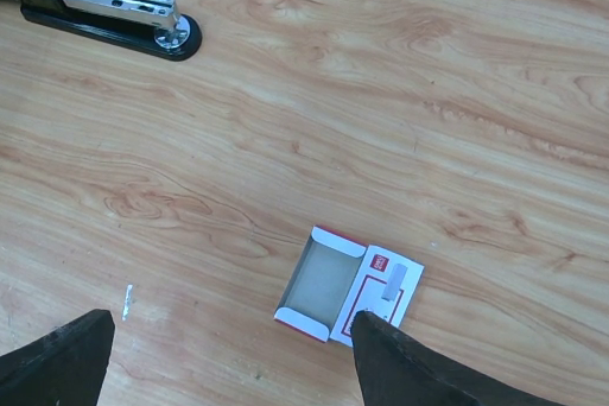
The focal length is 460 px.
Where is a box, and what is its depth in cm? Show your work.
Position in the image: (342, 277)
Opposite edges: (295, 269), (403, 317)
Size in pixels = √((403 − 295)² + (317 − 269)²) = 118 px
Physical size ≈ 7.8 cm
Distance from the camera = focal length × physical size / size in pixels = 460 × 7.8 / 118 = 30.4 cm
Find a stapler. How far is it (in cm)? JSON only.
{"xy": [133, 20], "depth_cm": 34.8}
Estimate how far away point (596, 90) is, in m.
0.32
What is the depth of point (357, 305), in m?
0.30
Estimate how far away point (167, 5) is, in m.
0.33
